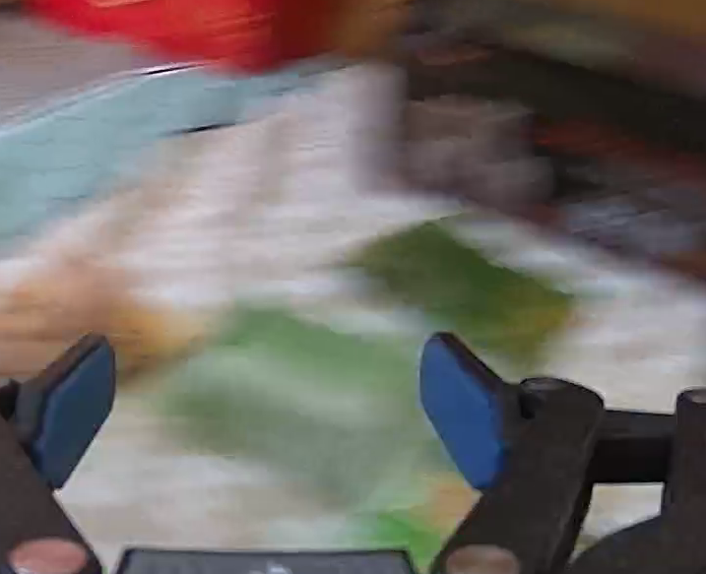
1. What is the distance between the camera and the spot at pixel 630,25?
37.0 cm
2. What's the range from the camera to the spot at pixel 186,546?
17.8 cm
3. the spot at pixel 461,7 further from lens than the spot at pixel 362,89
no
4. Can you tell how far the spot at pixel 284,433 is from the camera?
21.5 cm
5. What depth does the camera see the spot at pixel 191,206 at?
31.1 cm
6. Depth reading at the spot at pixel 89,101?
38.7 cm
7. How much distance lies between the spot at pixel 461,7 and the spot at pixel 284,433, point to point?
26.8 cm
